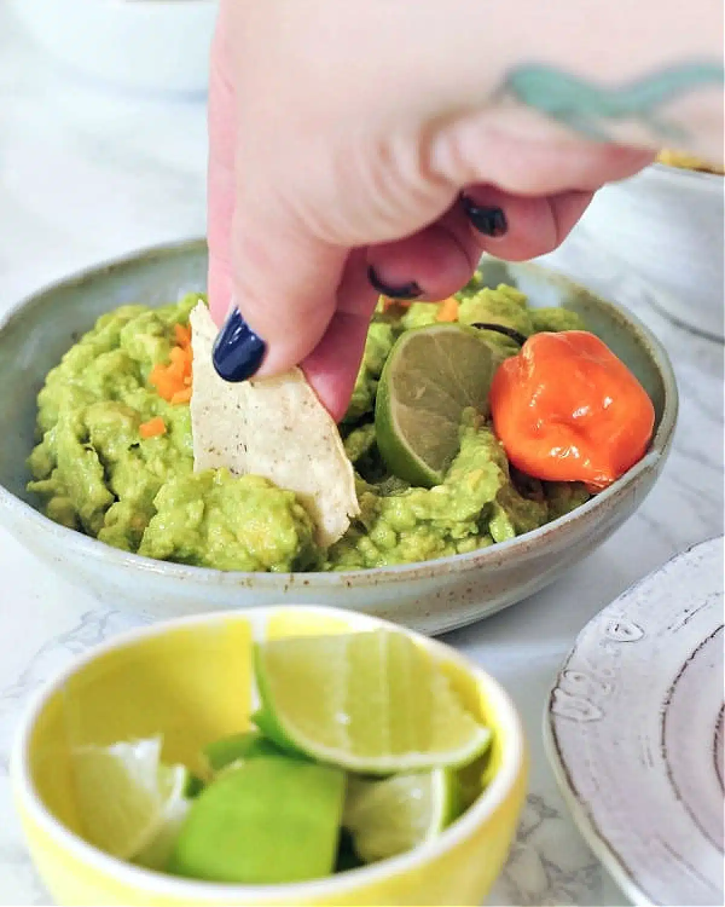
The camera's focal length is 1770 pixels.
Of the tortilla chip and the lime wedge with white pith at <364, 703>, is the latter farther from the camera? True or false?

False

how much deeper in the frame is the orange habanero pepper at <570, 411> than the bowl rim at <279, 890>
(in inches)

6 inches

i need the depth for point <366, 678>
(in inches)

15 inches

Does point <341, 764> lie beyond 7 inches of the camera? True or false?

True

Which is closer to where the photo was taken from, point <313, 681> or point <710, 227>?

Point <313, 681>

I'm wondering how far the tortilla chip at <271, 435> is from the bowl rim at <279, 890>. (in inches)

6 inches

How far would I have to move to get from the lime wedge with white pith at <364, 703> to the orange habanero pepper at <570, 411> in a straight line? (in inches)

6 inches

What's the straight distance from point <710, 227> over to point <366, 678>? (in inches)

11 inches

